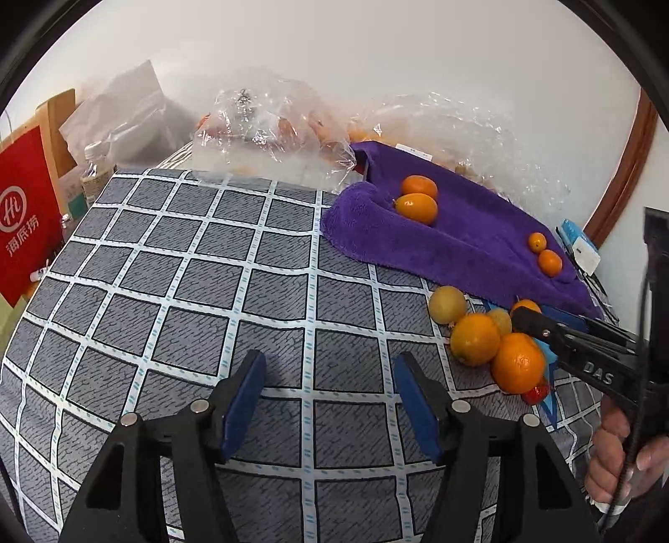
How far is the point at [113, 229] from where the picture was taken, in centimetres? Approximately 14.3 centimetres
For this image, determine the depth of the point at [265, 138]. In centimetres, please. Approximately 23.7 centimetres
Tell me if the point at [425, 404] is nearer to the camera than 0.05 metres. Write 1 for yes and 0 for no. 0
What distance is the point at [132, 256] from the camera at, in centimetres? Approximately 13.4 centimetres
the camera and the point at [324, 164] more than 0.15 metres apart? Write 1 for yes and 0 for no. 1
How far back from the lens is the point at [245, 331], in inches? Approximately 5.0 inches
